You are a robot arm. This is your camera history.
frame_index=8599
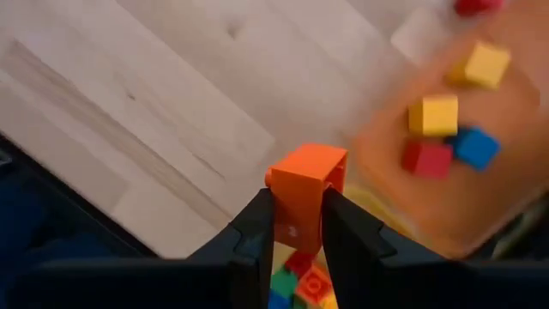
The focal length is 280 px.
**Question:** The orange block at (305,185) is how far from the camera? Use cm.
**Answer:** It's about 9.3 cm away.

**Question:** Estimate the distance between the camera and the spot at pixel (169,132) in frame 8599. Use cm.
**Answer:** The depth is 28.8 cm.

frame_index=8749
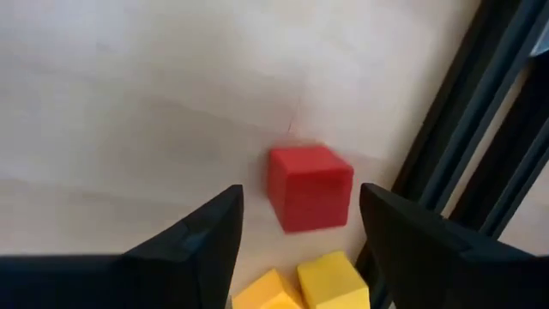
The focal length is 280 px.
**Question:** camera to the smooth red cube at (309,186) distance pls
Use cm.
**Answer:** About 11.3 cm.

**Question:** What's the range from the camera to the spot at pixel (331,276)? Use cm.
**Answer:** It's about 15.4 cm away.

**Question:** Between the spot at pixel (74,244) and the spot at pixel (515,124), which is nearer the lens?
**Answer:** It's the spot at pixel (74,244).

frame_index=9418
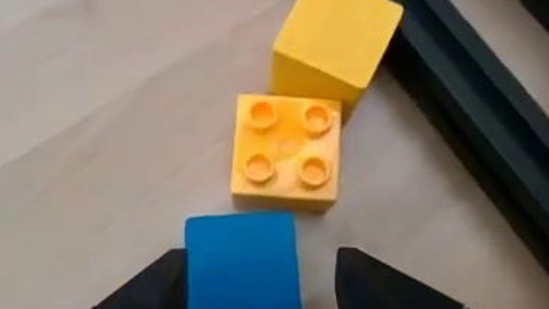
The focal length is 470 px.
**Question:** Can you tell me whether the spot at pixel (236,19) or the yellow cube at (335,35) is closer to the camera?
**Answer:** The yellow cube at (335,35) is nearer.

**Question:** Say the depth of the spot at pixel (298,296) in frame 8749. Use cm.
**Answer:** 16.0 cm.

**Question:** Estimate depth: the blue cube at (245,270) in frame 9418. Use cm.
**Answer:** 12.7 cm.

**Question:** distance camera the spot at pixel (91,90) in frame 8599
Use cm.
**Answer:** Depth: 28.4 cm.

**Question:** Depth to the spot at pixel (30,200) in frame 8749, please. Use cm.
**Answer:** Around 11.8 cm.

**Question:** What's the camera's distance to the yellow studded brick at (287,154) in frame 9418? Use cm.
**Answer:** Roughly 14.5 cm.

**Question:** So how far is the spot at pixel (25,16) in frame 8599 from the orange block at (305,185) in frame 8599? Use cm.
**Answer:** About 34.8 cm apart.

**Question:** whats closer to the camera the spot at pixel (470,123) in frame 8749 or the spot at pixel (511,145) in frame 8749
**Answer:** The spot at pixel (470,123) in frame 8749 sits closer.

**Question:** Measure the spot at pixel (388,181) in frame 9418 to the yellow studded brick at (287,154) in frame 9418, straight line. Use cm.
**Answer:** ~4.1 cm

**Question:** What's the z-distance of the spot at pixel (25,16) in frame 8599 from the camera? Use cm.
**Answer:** Estimated at 27.4 cm.

